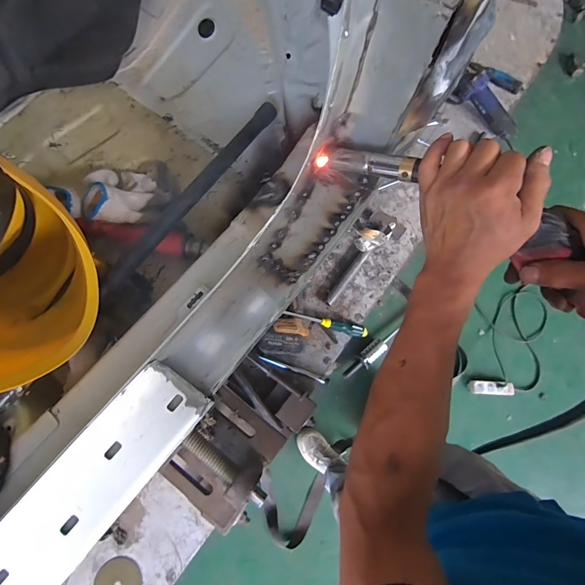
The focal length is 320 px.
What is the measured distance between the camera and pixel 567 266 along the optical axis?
0.281 m

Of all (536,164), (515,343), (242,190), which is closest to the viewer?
(536,164)

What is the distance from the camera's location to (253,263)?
420mm

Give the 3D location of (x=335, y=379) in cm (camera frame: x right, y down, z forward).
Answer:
(17.9, 35.9, 131.0)

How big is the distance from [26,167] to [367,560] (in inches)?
29.22

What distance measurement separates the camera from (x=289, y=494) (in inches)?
49.35

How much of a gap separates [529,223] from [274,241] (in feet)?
0.881

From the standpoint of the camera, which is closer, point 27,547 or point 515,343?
point 27,547

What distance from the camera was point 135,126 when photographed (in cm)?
58.3

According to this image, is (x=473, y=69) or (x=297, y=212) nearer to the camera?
(x=297, y=212)

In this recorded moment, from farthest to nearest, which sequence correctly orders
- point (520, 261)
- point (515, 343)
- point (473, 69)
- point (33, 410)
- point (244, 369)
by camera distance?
1. point (515, 343)
2. point (473, 69)
3. point (244, 369)
4. point (33, 410)
5. point (520, 261)

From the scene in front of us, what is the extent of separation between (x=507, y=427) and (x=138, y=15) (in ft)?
5.749

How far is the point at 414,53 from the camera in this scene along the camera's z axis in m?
0.270

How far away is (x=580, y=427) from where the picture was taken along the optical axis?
4.635 feet

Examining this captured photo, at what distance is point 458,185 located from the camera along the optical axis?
0.274 metres

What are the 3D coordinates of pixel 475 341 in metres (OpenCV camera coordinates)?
(0.820, 0.218, 1.421)

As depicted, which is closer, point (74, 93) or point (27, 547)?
point (27, 547)

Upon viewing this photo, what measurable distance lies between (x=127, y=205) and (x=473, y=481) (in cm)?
75.3

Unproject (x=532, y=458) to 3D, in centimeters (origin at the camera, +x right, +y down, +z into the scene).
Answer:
(106.8, 73.8, 141.1)

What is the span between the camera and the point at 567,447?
1.417 metres

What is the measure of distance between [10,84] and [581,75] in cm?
266.4

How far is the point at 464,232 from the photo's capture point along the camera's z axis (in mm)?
281

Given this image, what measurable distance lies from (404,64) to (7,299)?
22.33 inches
